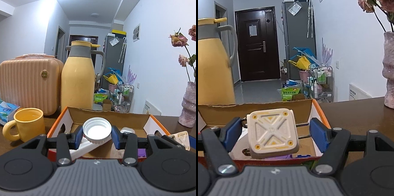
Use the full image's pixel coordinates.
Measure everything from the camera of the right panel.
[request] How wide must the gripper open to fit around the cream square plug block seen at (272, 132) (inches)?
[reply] 1.5 inches
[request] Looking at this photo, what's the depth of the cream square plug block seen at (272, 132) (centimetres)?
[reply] 12.5 centimetres
